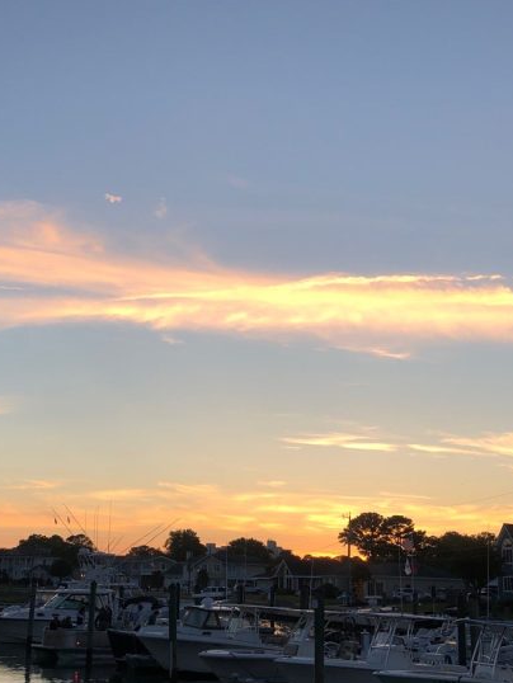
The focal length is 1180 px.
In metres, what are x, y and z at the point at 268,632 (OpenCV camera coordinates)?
(0.60, 15.03, 60.75)

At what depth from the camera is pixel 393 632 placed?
43.8 m

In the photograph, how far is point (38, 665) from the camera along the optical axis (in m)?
60.6

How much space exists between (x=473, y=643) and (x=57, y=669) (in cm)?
2128

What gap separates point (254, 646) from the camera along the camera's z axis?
52.9 metres

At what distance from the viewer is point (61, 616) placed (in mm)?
70896

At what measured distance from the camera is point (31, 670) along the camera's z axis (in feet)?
187

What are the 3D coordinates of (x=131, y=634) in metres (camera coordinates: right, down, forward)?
(-6.31, 14.77, 59.02)

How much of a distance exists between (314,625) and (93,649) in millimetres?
21921

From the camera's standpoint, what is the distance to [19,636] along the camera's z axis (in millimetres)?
73216

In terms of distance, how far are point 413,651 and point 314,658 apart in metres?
3.71

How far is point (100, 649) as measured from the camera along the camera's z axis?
66.6 metres

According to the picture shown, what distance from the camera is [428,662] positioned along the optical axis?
139ft

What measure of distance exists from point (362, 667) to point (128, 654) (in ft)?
66.3

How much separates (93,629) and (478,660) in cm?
2643

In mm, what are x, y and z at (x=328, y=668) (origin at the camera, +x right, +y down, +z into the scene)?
(2577, 11857, 42838)

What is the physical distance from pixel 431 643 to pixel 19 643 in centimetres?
3272

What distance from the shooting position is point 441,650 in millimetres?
43683
